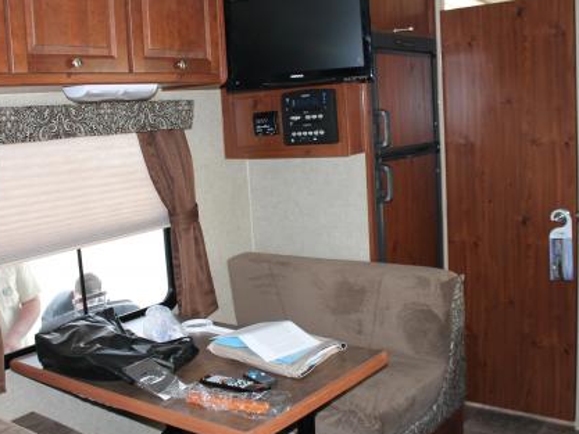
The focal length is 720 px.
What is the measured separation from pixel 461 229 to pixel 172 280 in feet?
5.53

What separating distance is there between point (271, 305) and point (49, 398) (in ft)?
3.76

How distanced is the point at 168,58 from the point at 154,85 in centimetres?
13

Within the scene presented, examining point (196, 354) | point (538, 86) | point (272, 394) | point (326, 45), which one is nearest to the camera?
point (272, 394)

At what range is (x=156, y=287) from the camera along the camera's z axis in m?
3.52

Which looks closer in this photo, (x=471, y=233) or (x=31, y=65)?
(x=31, y=65)

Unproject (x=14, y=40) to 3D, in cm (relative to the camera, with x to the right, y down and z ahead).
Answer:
(-88, -57, 226)

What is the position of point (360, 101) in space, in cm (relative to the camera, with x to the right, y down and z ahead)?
(33, -54, 335)

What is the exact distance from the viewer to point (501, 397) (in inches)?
162

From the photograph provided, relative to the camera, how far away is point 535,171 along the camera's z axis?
3834mm

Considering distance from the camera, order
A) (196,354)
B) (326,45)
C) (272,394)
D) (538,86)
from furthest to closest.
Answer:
(538,86), (326,45), (196,354), (272,394)

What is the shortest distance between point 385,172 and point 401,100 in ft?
1.39

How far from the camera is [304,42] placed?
322cm

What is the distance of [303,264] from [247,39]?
1.11 m

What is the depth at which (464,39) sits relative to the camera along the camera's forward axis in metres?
3.96

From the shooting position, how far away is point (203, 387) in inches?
90.6

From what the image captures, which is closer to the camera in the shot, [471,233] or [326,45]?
[326,45]

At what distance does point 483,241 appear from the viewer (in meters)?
4.06

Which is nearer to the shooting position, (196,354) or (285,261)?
(196,354)

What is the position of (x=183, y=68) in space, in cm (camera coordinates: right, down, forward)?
(-43, -60, 288)

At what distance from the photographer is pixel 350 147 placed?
3.37 meters

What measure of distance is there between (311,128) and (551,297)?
63.8 inches

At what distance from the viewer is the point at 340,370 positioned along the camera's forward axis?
2.44 m
